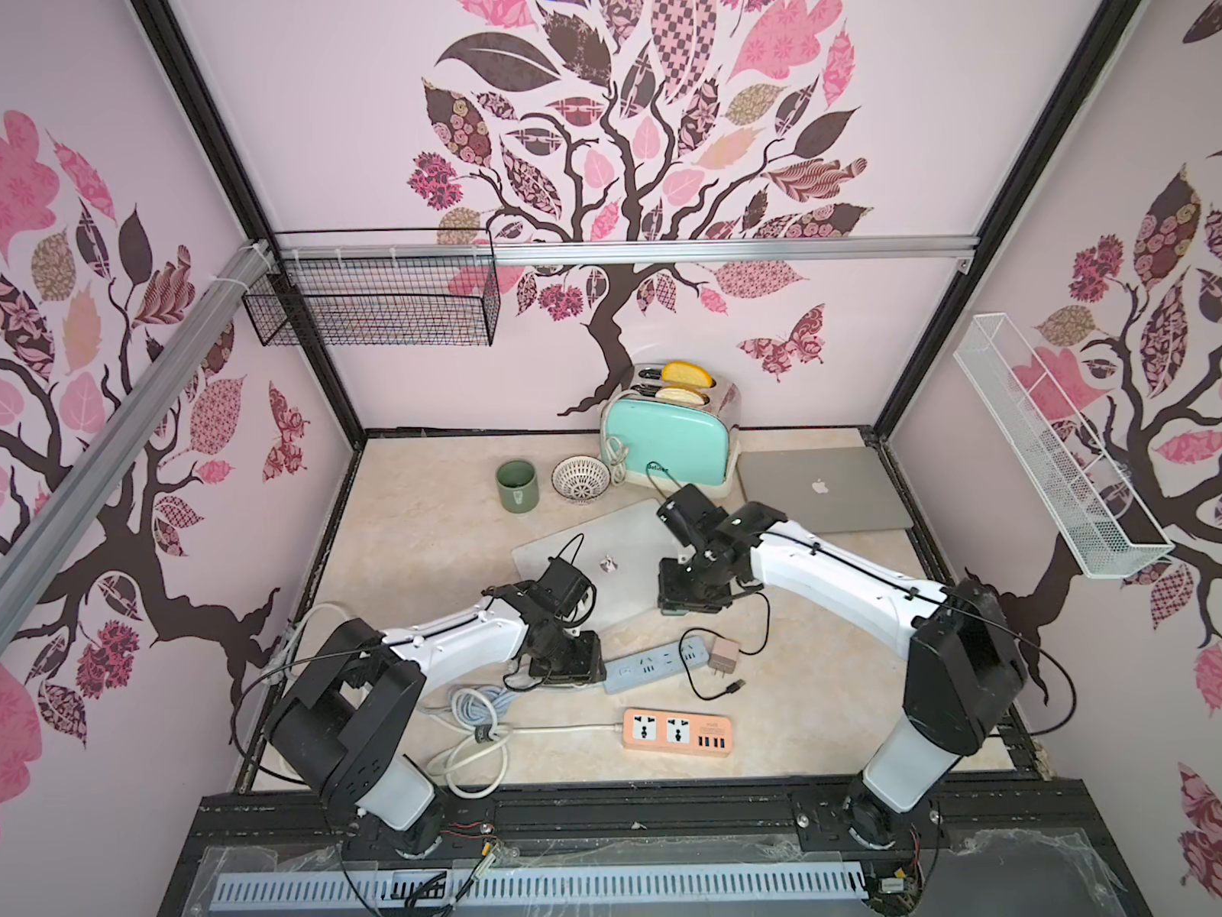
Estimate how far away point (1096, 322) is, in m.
0.750
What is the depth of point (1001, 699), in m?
0.474
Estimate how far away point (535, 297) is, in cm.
104.2
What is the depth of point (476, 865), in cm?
71.0
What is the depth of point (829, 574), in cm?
53.9
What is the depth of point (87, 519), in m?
0.575
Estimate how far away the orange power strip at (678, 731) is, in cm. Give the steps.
Real size ≈ 16.2 cm
Endpoints: (622, 726), (733, 736)
Apparent size = sqrt((733 - 622)^2 + (736 - 726)^2) = 111 px
Focal length ≈ 550 px
Distance from the camera = focal length * real size / apparent size = 550 * 16.2 / 111 = 80.3 cm
